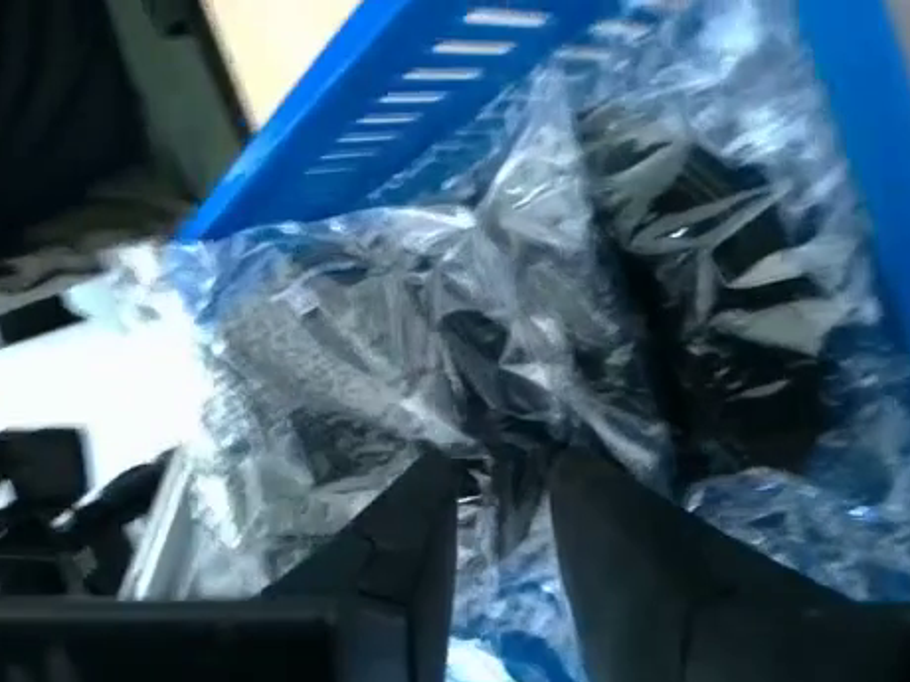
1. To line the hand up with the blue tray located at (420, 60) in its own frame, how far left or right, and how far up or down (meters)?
0.013m left and 0.064m up
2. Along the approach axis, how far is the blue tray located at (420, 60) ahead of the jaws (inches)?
0.3in
